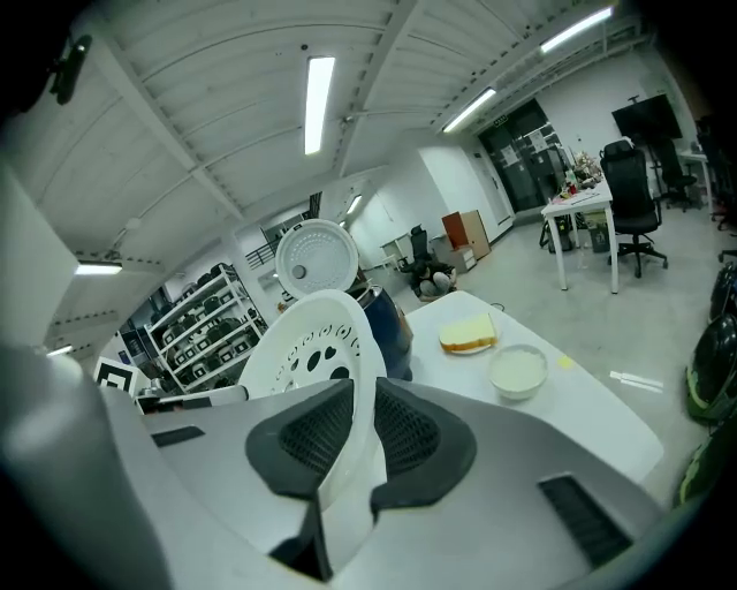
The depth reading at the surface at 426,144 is 2.6 m.
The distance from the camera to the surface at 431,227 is 3.4 m.
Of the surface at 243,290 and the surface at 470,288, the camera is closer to the surface at 470,288.
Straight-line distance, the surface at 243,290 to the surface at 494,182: 5.8 m.
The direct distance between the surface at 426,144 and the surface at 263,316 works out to 4.4 m.
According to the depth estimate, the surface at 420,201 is 3.2 m from the camera.
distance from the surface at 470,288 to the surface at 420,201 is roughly 2.1 m
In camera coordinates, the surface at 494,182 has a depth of 3.2 m.
